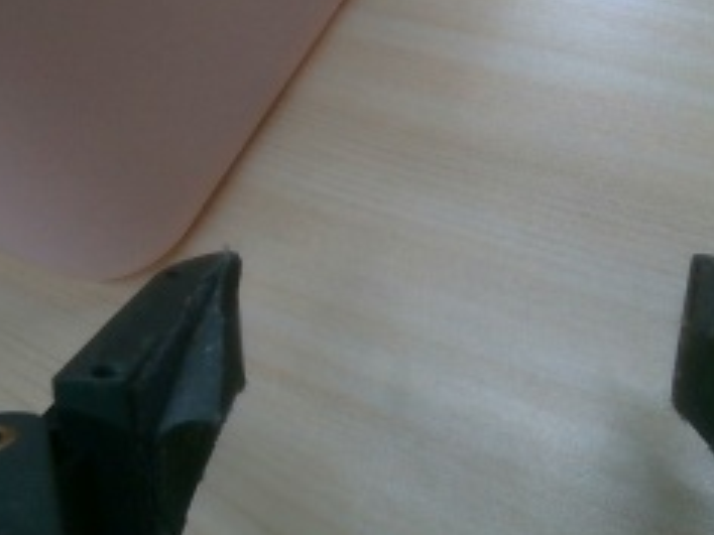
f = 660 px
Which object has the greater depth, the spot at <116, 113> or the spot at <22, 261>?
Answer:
spot at <22, 261>
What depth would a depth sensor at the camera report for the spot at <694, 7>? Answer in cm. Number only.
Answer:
16.1
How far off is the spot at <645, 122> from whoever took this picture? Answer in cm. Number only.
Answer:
14.7
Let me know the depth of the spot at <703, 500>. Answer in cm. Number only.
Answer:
10.8
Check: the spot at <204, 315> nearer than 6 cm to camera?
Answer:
no
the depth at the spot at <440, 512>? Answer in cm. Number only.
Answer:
11.5
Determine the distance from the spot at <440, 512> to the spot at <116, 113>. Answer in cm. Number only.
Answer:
9.3
